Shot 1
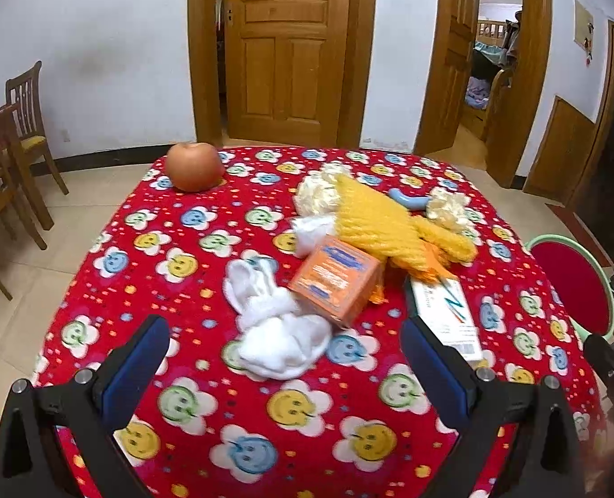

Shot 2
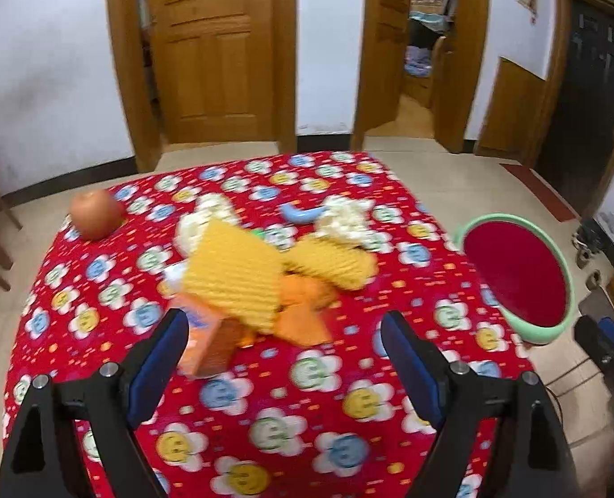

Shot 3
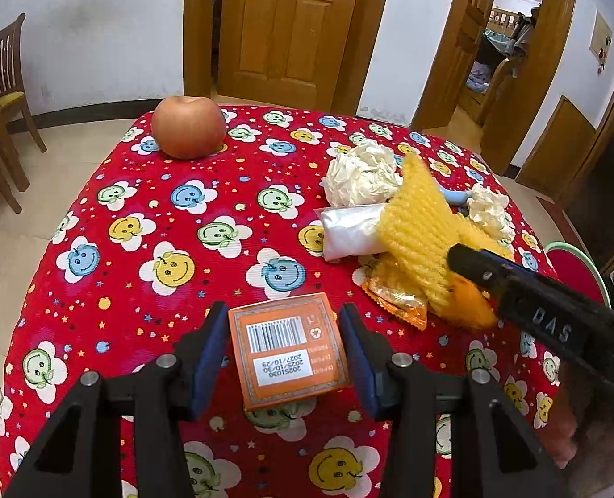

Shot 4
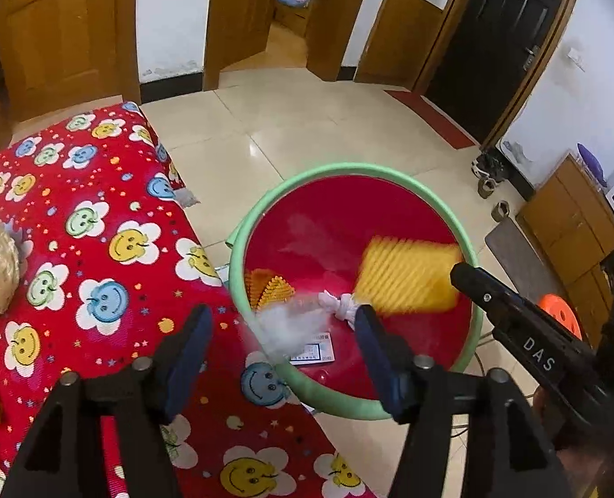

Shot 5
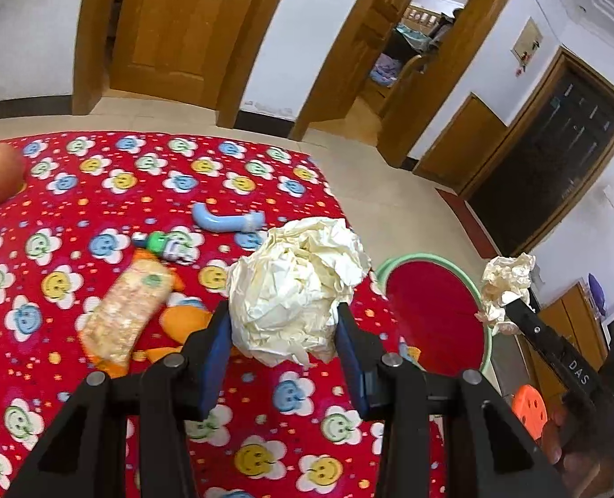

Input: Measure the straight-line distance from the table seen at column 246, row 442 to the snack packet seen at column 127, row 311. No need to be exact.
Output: Close to 127 millimeters.
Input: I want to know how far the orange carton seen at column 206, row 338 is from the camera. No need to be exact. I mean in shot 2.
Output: 165 millimeters from the camera.
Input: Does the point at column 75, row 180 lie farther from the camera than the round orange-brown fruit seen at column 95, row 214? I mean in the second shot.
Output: yep
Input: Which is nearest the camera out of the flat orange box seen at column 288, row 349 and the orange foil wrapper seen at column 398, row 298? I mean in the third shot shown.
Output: It's the flat orange box.
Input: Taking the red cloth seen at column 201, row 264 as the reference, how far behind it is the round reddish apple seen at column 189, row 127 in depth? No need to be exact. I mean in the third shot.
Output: About 43 millimeters.
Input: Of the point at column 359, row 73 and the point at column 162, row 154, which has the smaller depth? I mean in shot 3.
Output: The point at column 162, row 154.
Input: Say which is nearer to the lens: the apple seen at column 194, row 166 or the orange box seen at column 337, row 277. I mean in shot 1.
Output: Closer: the orange box
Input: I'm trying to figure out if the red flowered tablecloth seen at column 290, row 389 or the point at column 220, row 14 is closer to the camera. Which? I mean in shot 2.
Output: The red flowered tablecloth seen at column 290, row 389, I think.
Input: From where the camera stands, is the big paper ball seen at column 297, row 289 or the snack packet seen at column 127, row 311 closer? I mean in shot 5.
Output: The big paper ball is nearer.
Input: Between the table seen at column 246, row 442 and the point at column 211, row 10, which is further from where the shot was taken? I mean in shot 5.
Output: The point at column 211, row 10, by depth.
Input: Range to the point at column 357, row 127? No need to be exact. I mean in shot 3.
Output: The point at column 357, row 127 sits about 346 millimeters away.
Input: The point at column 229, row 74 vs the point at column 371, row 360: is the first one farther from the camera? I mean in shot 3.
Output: yep
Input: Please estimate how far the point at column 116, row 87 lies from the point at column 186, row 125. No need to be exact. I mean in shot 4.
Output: 592 millimeters
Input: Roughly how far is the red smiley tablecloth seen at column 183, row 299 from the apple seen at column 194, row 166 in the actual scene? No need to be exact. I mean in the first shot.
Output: Close to 175 millimeters.
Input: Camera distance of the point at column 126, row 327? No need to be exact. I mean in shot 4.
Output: Around 127 millimeters.
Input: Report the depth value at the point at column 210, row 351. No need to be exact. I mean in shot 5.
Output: Around 78 millimeters.
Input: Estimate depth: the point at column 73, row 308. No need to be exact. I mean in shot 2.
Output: 209 millimeters.
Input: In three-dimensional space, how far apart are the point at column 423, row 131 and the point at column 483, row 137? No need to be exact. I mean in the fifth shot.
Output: Roughly 713 millimeters in a straight line.
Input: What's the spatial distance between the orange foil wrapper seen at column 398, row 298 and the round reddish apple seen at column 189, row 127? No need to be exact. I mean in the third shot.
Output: I'd say 223 millimeters.
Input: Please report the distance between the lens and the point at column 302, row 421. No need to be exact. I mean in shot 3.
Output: Its depth is about 125 millimeters.
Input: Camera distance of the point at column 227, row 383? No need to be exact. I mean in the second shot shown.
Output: 190 millimeters from the camera.
